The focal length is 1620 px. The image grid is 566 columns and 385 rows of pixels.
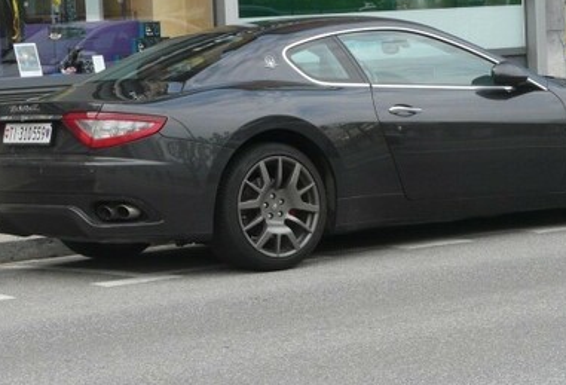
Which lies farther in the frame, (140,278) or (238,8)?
(238,8)

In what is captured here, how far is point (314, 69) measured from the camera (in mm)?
9765

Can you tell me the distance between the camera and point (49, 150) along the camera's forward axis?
921 centimetres

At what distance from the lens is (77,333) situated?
309 inches

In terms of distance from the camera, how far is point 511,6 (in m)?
18.8

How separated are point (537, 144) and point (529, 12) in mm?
8755

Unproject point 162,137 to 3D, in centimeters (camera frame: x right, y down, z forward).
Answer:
(-66, -30, 893)

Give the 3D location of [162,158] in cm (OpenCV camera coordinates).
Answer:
(-66, -19, 893)

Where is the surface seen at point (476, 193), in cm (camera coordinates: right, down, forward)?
(121, 1, 1011)

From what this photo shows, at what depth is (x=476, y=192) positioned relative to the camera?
1010cm

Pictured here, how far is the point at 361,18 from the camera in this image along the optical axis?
10260 mm

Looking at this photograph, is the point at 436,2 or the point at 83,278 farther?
the point at 436,2

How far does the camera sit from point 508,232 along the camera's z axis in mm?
10828

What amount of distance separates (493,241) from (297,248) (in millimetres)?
1641

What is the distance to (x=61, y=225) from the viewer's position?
9.16 meters

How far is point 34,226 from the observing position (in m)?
9.33

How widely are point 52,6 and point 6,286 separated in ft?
24.0

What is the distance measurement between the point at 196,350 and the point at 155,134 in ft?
6.33

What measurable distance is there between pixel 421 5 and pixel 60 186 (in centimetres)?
972

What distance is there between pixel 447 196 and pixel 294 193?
1.17 m

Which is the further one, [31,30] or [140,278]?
[31,30]
